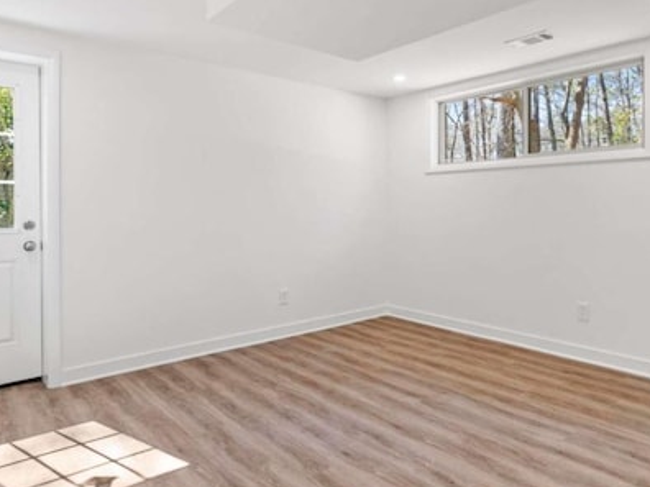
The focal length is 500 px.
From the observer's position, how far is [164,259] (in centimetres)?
410

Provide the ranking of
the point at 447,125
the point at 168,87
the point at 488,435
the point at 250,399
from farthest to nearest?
1. the point at 447,125
2. the point at 168,87
3. the point at 250,399
4. the point at 488,435

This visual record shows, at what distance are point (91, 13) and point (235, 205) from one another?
6.05 feet

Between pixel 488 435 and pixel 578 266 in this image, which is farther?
pixel 578 266

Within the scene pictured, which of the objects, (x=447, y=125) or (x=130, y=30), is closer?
(x=130, y=30)

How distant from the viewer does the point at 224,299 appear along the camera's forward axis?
175 inches

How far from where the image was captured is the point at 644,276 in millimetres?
3533

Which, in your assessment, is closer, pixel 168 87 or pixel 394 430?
pixel 394 430

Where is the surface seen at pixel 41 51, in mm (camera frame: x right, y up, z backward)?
(-1914, 1313, -3434)

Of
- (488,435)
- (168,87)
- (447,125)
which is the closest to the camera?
(488,435)

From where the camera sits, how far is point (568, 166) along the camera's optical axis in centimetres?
394

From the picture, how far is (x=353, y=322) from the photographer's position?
533 centimetres

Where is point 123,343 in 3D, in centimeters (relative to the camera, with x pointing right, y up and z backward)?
(-150, -74, -394)

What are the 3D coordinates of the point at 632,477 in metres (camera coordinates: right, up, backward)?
(1.39, -1.05, -2.27)

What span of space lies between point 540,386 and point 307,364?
1.71 meters

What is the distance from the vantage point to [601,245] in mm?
3763

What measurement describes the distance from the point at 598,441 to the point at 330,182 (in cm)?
329

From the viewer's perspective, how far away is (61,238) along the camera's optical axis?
361 centimetres

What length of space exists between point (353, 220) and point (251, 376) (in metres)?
2.14

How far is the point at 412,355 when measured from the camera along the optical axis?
419cm

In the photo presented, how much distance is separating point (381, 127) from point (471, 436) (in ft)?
11.9

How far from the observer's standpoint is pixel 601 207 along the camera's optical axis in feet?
12.3

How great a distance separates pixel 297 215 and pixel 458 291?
1734 mm
